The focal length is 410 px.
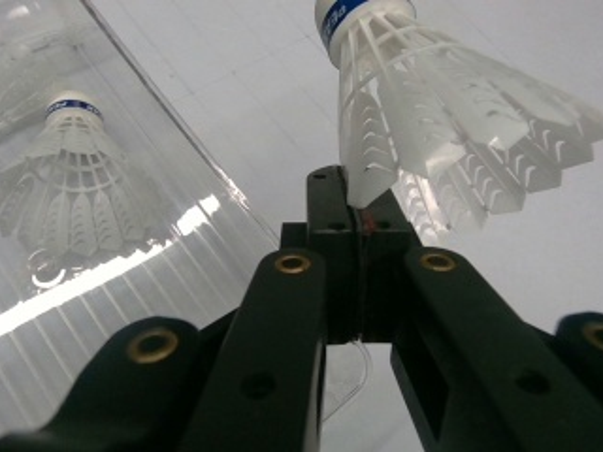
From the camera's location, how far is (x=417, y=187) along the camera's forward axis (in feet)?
0.47

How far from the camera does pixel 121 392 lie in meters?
0.06

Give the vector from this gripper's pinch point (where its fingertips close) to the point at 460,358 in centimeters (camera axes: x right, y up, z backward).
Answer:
(1.3, -2.4, 4.9)

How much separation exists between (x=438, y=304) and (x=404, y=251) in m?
0.02

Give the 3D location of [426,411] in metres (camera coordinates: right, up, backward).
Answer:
(0.023, -0.034, -0.074)

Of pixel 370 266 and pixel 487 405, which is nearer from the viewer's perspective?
pixel 487 405

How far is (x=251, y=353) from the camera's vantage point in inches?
2.35

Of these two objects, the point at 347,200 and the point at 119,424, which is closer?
the point at 119,424

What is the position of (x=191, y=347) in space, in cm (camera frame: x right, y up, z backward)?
(-1.7, -1.9, -6.3)

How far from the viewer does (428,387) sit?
0.08 meters

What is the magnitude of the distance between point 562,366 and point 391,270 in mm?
40

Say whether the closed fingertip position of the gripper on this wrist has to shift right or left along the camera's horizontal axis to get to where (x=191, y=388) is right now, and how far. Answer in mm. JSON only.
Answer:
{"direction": "left", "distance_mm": 26}

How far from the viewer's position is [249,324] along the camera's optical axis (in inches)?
2.58

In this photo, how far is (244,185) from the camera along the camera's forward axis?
1.052 ft

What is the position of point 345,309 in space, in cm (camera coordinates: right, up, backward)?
(1.0, -1.9, -9.2)

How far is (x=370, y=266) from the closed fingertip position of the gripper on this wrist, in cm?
2.3

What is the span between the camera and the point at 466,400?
56 mm

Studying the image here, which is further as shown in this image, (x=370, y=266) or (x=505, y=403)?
(x=370, y=266)

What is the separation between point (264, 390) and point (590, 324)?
5.2 cm

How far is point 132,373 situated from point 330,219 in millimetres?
53

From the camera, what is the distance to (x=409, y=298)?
0.08 m

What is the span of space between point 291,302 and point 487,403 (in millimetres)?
34

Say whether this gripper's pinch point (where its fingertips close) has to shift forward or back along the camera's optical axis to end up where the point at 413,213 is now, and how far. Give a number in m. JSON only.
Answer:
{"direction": "forward", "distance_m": 0.036}

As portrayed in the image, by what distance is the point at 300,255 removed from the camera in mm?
84

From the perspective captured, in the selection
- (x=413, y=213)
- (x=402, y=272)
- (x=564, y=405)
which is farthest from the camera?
(x=413, y=213)

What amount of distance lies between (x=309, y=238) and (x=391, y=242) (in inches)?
0.70

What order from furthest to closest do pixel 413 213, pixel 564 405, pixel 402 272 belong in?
1. pixel 413 213
2. pixel 402 272
3. pixel 564 405
